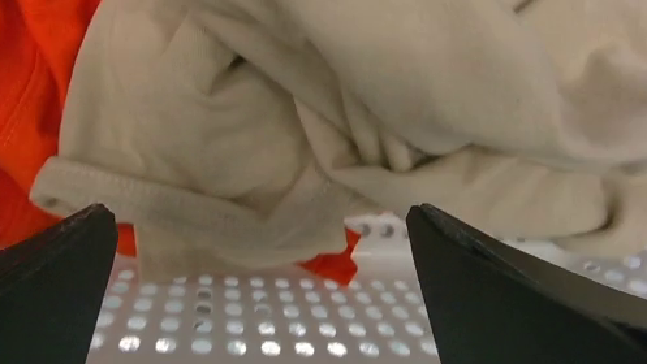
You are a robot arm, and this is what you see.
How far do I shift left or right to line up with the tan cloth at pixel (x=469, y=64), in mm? Right: 53 mm.
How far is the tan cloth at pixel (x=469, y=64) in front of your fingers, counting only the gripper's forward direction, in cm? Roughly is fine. Approximately 2 cm.
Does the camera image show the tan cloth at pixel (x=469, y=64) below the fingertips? No.
